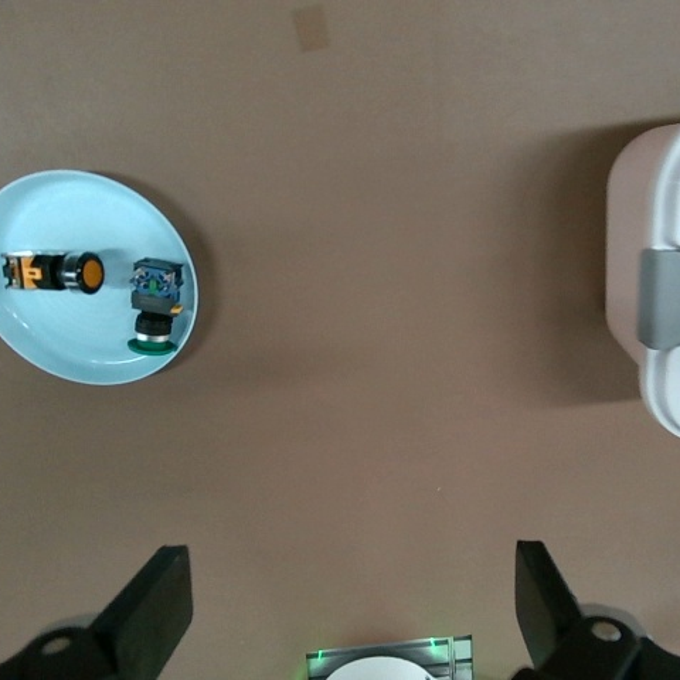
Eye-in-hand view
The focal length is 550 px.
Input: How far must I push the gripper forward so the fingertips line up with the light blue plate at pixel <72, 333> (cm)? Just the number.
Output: 32.7
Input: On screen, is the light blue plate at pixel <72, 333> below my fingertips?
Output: no
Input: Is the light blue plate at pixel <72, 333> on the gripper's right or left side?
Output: left
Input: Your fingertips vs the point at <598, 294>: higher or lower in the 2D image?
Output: lower
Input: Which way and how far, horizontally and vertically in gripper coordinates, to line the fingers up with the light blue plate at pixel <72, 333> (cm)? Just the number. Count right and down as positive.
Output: [-27.4, -4.5]
